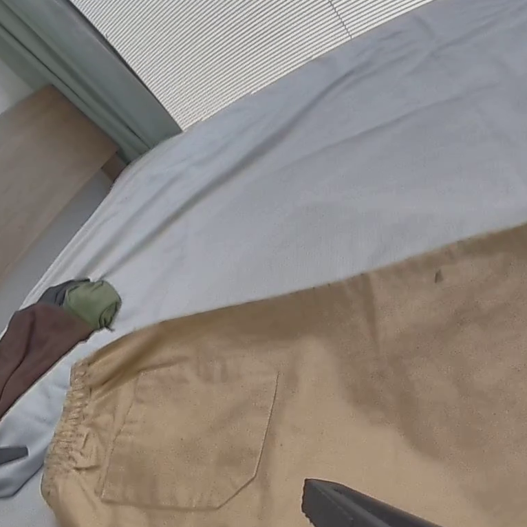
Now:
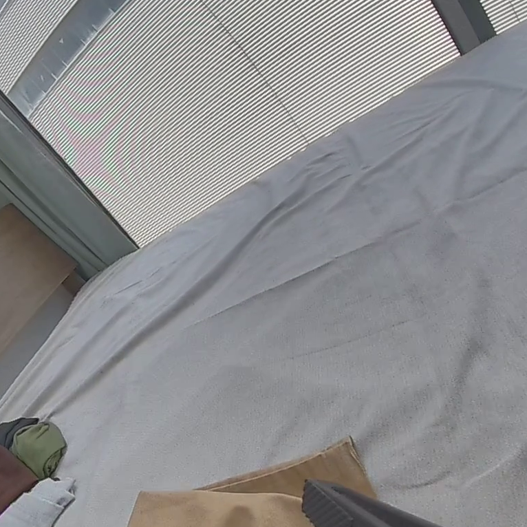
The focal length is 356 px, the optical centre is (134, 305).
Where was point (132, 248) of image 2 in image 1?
[177, 131]
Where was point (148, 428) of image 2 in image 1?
[216, 270]
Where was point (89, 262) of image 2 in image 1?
[131, 145]
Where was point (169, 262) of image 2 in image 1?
[222, 135]
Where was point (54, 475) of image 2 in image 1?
[109, 326]
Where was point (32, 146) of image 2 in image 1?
[73, 21]
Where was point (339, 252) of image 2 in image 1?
[418, 107]
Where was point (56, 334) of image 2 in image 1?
[99, 213]
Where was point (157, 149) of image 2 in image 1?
[208, 25]
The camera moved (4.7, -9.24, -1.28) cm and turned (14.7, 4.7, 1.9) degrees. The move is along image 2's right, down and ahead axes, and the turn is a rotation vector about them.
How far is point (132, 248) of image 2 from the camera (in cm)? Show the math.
Same point in image 1: (177, 131)
Lens distortion: too large to triangulate
Depth ≈ 139.6 cm
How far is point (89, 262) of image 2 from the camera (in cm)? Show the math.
Same point in image 1: (131, 145)
Lens distortion: too large to triangulate
Depth ≈ 146.3 cm
